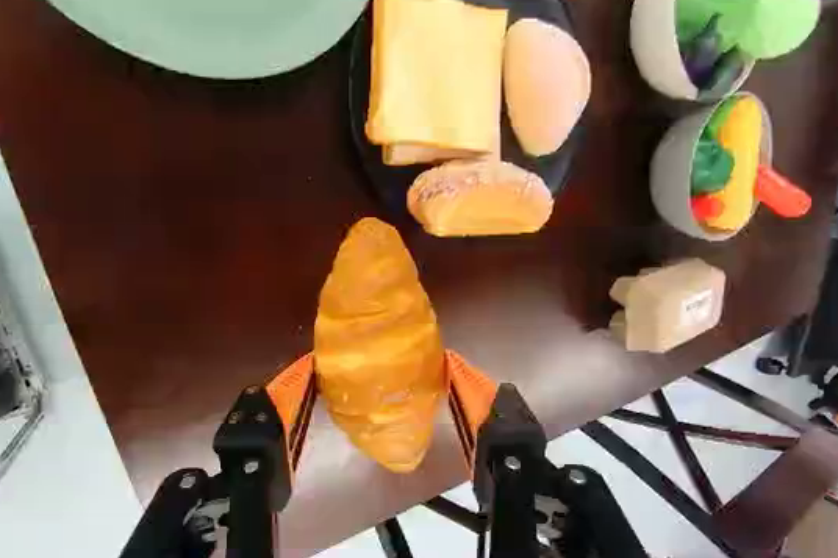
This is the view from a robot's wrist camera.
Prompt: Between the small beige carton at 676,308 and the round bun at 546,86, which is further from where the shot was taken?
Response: The small beige carton is further.

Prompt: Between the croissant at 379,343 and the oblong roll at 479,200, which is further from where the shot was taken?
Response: The oblong roll is further.

